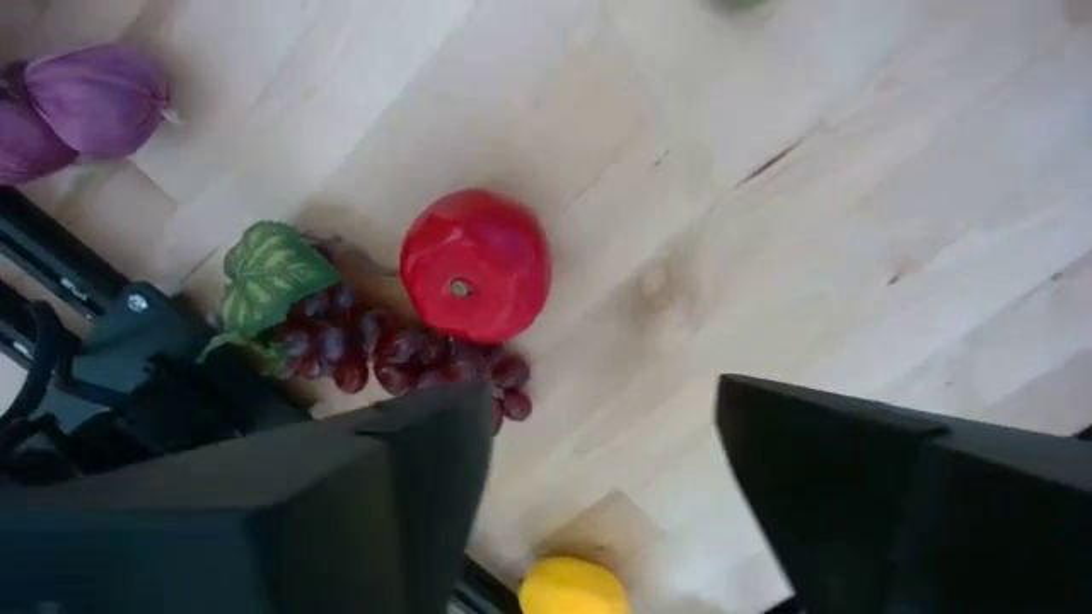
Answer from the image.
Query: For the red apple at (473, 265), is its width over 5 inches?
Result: no
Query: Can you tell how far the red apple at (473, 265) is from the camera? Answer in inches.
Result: 9.0 inches
